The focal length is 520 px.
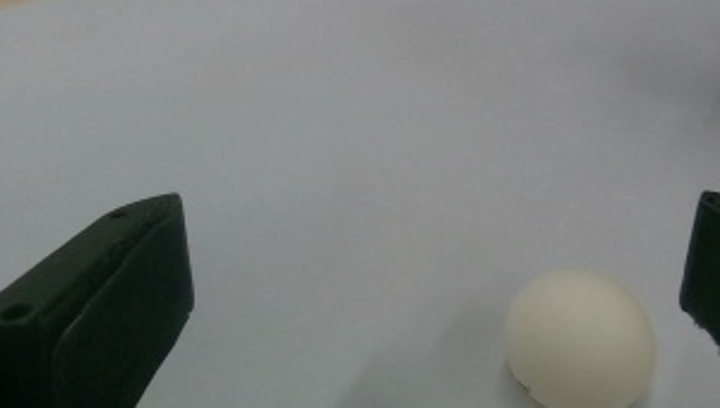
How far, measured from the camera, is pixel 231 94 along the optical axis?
27.5cm

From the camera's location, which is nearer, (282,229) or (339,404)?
(339,404)

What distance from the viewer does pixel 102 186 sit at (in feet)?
0.722

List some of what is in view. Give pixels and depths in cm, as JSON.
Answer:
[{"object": "ball", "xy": [582, 344], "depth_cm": 13.6}]

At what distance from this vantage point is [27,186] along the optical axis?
0.717 feet

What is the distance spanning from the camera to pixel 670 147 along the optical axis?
0.840 feet

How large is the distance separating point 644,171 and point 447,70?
12.2cm

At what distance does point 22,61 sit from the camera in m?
0.291

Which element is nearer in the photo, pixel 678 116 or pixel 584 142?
pixel 584 142

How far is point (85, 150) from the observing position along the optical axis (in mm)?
236

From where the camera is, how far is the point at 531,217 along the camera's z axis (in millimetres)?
215

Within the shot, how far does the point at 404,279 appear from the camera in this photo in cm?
18.9

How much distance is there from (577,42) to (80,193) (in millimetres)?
306

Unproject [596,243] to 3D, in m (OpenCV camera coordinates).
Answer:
(0.095, 0.016, 0.206)

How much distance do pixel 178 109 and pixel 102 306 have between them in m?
0.216

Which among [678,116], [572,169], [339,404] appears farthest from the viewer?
[678,116]

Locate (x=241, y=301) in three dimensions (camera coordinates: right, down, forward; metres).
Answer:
(-0.040, 0.033, 0.181)

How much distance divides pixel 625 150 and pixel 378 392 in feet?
0.584
